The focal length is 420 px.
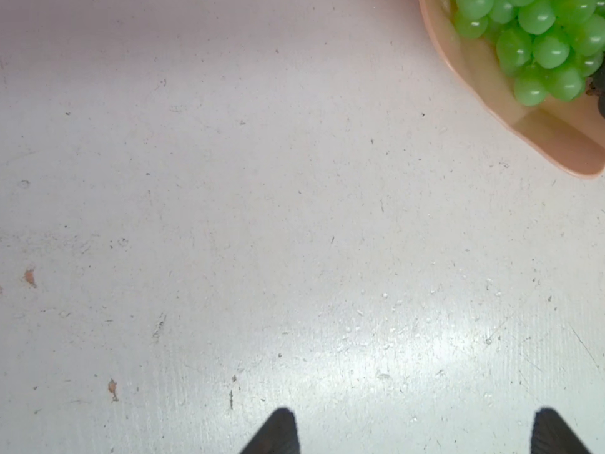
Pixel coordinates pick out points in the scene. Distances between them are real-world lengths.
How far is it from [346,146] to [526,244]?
14.2cm

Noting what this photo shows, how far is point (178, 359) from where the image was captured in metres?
0.249

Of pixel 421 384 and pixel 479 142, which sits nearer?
pixel 479 142

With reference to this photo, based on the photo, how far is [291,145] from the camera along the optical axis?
9.36 inches

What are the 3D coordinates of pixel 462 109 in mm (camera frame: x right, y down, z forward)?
(100, -69, 244)

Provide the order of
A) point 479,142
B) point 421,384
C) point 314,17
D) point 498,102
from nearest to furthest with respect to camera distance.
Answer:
1. point 498,102
2. point 314,17
3. point 479,142
4. point 421,384

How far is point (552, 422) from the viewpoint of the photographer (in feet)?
0.257

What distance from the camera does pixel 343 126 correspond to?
0.239 metres

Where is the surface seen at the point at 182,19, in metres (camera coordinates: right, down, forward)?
(-0.056, -0.097, 0.223)

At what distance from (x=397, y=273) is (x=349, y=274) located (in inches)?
1.19

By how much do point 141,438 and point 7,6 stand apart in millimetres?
202

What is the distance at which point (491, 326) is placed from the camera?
10.60 inches

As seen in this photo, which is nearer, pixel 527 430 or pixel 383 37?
pixel 383 37

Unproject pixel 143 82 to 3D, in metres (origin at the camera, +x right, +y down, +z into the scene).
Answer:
(-0.073, -0.066, 0.227)

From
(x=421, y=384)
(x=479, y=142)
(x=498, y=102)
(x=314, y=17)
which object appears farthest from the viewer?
(x=421, y=384)

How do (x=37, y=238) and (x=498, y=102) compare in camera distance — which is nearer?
(x=498, y=102)

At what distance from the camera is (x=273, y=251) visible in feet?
0.807

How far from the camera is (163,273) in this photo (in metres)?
0.242

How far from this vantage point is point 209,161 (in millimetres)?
235

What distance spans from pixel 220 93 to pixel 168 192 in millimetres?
53

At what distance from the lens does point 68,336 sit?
0.794 feet

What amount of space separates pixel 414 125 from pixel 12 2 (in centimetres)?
19.5

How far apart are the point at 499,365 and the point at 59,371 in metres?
0.251
